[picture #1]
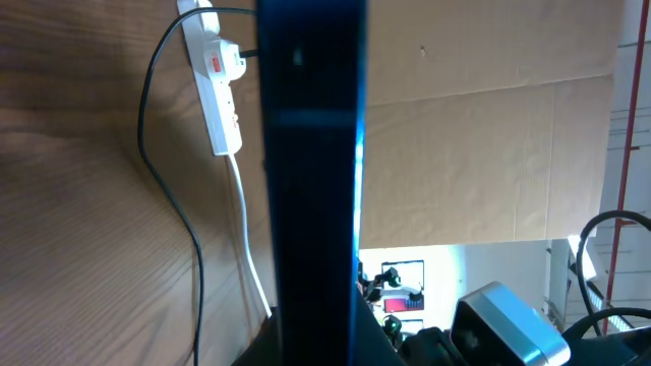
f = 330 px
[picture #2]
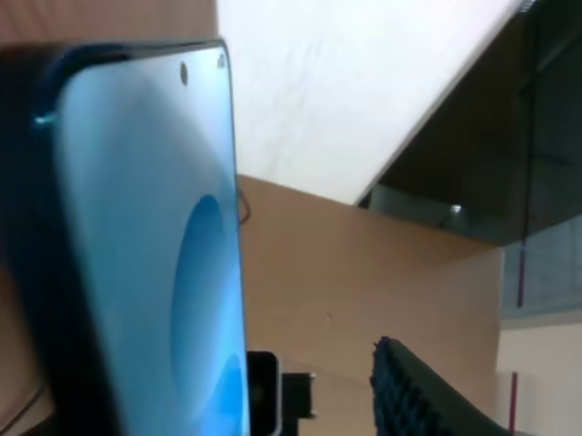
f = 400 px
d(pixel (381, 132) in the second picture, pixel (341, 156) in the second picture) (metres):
0.132
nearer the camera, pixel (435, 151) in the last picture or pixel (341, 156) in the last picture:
pixel (341, 156) in the last picture
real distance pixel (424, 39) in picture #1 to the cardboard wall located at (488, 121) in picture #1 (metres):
0.255
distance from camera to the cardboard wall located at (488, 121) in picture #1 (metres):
0.813
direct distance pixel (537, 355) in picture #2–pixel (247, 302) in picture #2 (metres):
2.036
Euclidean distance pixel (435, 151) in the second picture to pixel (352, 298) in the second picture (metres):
0.435
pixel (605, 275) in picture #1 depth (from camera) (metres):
2.691
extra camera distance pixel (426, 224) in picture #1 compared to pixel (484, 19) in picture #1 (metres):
0.167
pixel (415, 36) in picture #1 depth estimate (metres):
0.784
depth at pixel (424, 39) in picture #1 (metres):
0.783
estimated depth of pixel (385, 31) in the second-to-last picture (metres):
0.792
